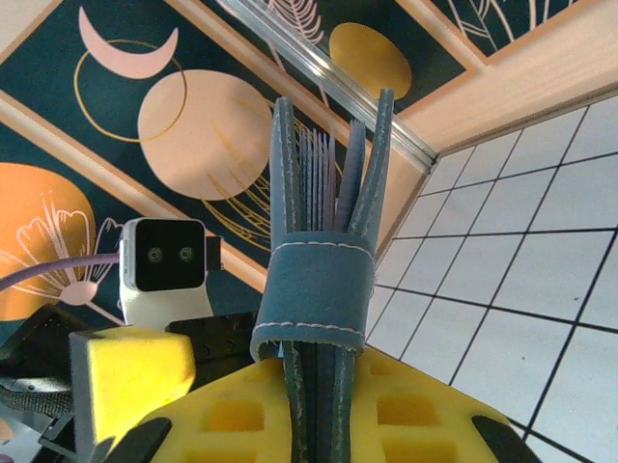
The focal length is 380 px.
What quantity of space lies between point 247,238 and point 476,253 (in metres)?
0.417

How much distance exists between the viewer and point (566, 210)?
412mm

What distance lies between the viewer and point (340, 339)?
2.76 inches

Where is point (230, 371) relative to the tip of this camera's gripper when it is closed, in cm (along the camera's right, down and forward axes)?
(-4.6, 4.2, 11.9)

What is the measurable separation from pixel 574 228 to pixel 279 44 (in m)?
0.621

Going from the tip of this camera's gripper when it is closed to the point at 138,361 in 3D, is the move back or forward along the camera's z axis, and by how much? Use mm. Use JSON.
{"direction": "forward", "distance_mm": 36}

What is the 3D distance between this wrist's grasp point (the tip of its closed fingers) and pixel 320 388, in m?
0.019

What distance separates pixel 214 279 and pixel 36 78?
0.472 meters

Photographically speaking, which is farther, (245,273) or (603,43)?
(245,273)

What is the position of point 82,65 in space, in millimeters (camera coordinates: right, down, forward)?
(-407, -307, 680)

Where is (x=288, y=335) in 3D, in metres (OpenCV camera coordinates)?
(-0.004, 0.018, 0.070)

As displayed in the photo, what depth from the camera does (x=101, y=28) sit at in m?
0.689

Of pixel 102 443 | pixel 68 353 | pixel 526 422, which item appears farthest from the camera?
pixel 526 422

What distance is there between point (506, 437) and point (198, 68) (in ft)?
2.611

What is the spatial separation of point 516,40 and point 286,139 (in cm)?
56.2

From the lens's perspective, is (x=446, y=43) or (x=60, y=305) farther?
(x=60, y=305)

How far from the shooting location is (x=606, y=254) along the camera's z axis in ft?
1.124

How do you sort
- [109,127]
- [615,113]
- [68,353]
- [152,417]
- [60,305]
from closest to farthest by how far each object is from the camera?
[152,417], [68,353], [615,113], [60,305], [109,127]

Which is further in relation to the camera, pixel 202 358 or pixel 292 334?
pixel 202 358

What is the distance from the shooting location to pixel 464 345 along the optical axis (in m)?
0.420

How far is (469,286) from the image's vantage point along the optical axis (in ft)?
1.539

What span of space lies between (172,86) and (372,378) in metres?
0.759

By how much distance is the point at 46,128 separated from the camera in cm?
66.2

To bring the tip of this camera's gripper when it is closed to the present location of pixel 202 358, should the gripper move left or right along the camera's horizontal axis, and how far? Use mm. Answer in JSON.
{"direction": "left", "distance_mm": 60}

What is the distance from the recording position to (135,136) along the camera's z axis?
27.38 inches

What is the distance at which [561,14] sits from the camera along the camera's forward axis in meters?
0.452

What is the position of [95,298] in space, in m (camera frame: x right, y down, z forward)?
(-0.368, 0.109, 0.652)
